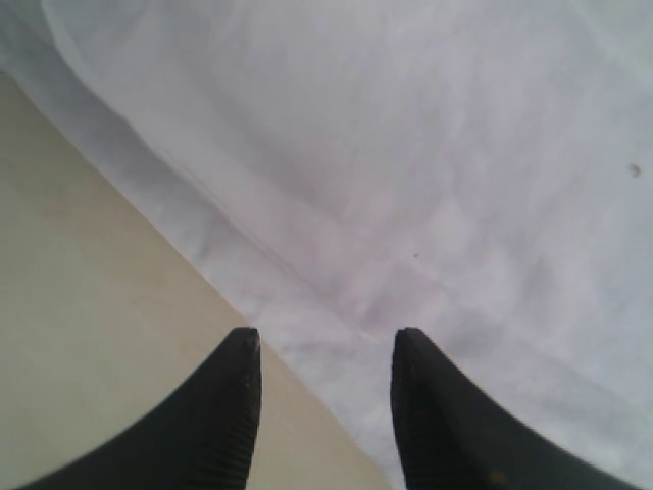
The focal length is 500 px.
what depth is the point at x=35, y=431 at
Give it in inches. 9.8 in
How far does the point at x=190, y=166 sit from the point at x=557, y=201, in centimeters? 12.8 cm
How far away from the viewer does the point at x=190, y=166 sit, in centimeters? 19.3 cm
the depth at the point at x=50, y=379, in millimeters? 241 mm
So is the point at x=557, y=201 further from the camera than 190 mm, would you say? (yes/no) no
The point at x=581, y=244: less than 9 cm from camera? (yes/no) no
